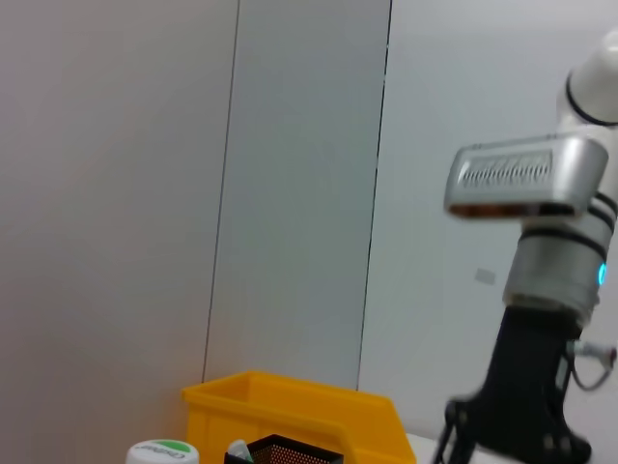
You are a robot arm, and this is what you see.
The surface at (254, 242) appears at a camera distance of 745 mm.
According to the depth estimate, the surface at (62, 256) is 513 mm from the camera.
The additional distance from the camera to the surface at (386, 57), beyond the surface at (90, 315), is 497 mm.
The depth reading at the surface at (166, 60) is 597 mm.
